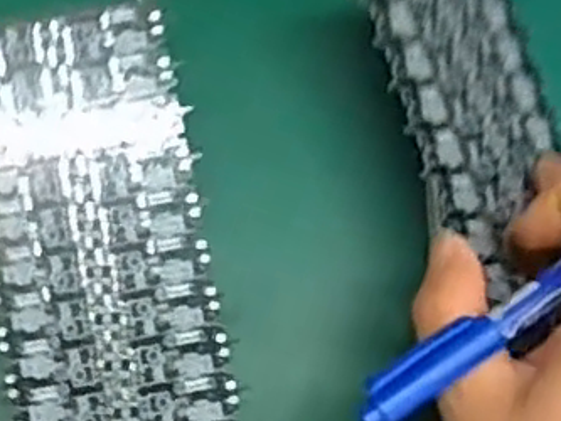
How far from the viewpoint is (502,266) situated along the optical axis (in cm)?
35.2

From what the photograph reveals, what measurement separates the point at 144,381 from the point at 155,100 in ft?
0.309

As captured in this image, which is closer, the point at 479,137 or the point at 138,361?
the point at 138,361

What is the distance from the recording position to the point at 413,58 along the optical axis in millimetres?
363

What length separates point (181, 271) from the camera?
0.342 m

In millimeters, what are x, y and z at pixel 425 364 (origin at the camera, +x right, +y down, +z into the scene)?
(39, 43, 298)

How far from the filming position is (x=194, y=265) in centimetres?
34.3

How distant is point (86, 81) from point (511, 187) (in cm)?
14.9

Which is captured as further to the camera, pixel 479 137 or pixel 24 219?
pixel 479 137

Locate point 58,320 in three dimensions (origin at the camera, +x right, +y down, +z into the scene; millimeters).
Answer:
(-73, 36, 334)

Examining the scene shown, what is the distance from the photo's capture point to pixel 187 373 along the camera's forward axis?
1.114 ft

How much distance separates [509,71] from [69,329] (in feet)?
0.604

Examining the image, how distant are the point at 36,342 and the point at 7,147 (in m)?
0.066

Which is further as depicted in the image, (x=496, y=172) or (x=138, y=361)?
(x=496, y=172)

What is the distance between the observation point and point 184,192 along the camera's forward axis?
0.345 metres

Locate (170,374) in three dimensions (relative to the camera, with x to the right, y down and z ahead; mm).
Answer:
(-36, 54, 338)

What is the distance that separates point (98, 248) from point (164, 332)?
0.035m

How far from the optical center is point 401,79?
1.168 feet

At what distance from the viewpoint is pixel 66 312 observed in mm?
335

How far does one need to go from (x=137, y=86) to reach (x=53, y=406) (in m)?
0.111

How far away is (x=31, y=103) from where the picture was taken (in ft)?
1.118
